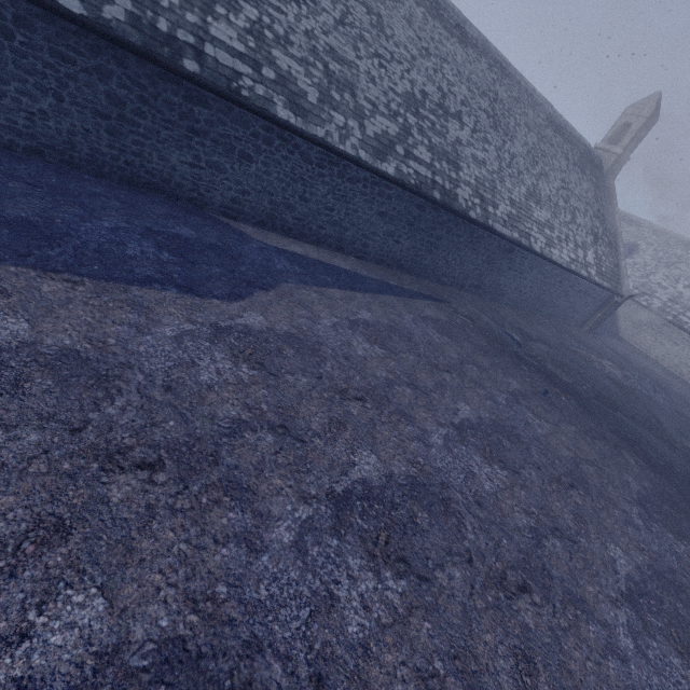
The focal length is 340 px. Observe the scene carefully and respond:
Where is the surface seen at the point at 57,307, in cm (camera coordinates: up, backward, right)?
(49, -455, -379)

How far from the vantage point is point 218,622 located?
109 inches

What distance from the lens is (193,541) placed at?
3137 millimetres

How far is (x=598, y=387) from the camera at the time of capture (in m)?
13.4

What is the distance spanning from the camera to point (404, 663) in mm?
3127

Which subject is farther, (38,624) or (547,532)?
(547,532)

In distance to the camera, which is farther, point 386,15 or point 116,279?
point 386,15

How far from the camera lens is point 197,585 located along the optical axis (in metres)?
2.90

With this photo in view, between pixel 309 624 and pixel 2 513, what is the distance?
2654 mm

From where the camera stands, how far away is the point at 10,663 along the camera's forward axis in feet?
7.10

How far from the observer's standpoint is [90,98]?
7215 millimetres

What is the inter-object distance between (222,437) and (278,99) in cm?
854

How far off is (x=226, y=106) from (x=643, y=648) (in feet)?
40.2

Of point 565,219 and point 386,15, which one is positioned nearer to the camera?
point 386,15

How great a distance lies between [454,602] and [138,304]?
19.0ft

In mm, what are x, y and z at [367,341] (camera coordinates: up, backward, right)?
(85, -7746, 496)

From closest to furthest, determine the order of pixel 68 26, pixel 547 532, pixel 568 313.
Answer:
pixel 547 532
pixel 68 26
pixel 568 313

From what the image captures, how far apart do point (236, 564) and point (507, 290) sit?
17.3 meters

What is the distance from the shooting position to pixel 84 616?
2.47 meters

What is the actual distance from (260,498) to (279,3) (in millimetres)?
11977

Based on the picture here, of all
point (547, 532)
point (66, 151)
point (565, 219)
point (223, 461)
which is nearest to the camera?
point (223, 461)

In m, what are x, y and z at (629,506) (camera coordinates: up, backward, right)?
(-3.36, -7.19, 5.92)

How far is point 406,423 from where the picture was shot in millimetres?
6000
